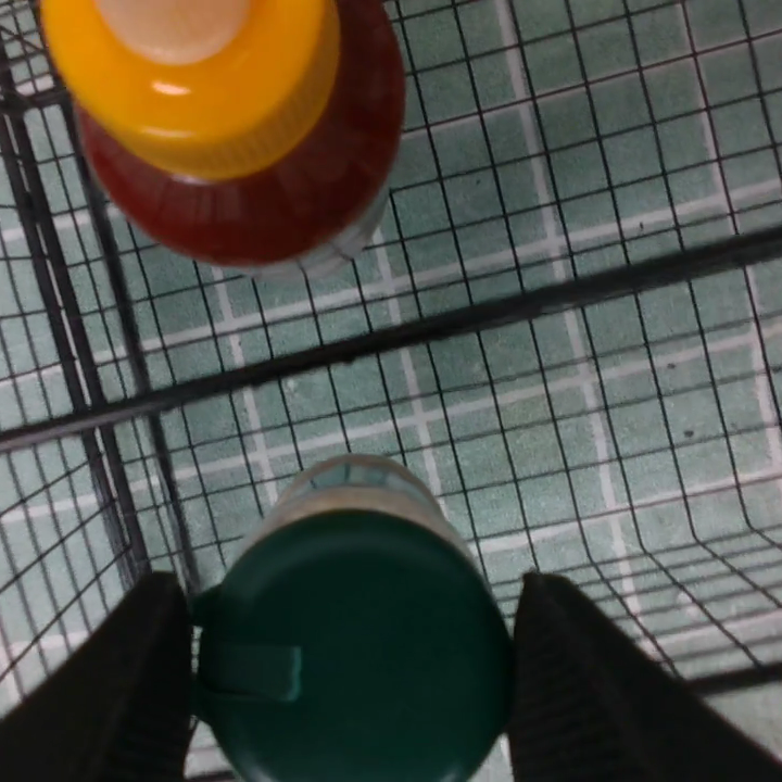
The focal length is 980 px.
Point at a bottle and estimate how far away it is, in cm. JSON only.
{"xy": [237, 93], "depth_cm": 11.5}
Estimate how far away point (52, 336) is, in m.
0.29
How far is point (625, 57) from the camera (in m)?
0.27
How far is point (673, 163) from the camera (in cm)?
27.3
